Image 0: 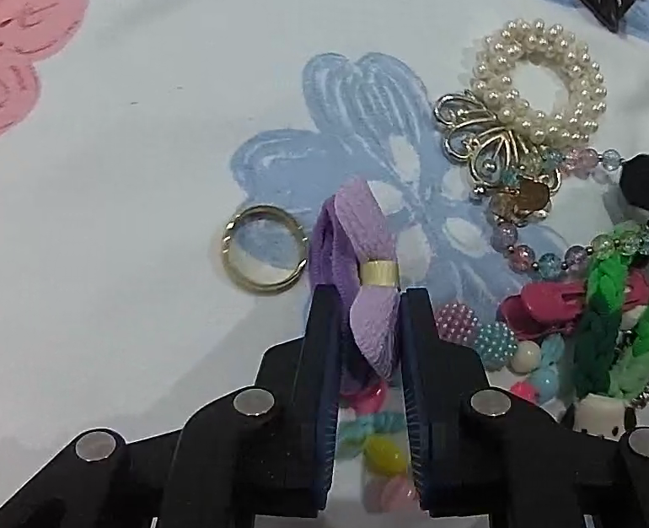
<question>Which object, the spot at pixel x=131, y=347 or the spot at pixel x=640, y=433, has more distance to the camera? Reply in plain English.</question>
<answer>In terms of distance to the camera, between the spot at pixel x=131, y=347 and the spot at pixel x=640, y=433 the larger belongs to the spot at pixel x=131, y=347.</answer>
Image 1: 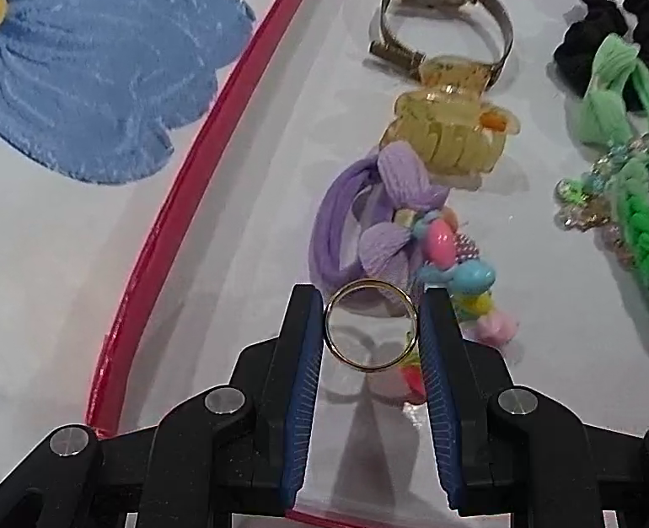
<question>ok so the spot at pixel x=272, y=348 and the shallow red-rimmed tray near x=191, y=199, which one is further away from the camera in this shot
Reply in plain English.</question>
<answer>Looking at the spot at pixel x=272, y=348 and the shallow red-rimmed tray near x=191, y=199, the one further back is the shallow red-rimmed tray near x=191, y=199.</answer>
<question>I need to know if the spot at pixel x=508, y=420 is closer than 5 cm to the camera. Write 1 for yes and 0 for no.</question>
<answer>0</answer>
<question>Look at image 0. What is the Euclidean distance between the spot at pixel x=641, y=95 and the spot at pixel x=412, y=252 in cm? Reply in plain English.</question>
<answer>The distance of the spot at pixel x=641, y=95 from the spot at pixel x=412, y=252 is about 14.7 cm.</answer>
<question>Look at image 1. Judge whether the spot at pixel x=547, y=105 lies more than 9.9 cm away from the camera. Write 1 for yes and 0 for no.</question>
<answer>1</answer>
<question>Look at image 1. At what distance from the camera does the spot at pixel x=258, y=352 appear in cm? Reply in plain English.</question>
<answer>The range from the camera to the spot at pixel x=258, y=352 is 9.9 cm.</answer>
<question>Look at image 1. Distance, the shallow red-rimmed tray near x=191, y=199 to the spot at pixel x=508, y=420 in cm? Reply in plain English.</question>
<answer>The real-world distance between the shallow red-rimmed tray near x=191, y=199 and the spot at pixel x=508, y=420 is approximately 10.0 cm.</answer>
